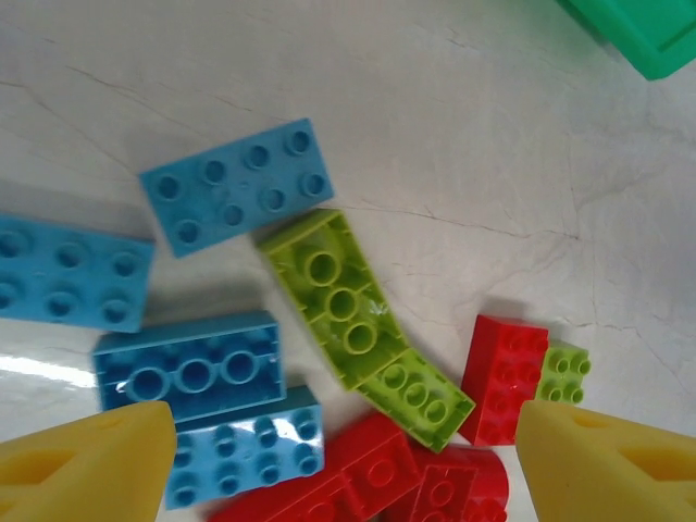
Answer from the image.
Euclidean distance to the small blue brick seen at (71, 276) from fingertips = 104 mm
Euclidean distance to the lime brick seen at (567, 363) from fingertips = 175 mm
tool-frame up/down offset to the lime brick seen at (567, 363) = 72 mm down
